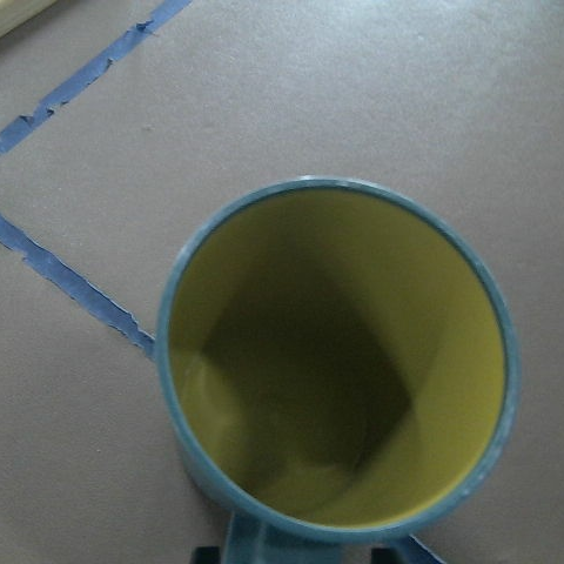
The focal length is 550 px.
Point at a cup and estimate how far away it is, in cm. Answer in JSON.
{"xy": [335, 349], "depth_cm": 20.8}
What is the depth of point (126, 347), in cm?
21.0
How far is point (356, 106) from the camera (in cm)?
27.8
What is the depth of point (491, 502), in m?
0.21
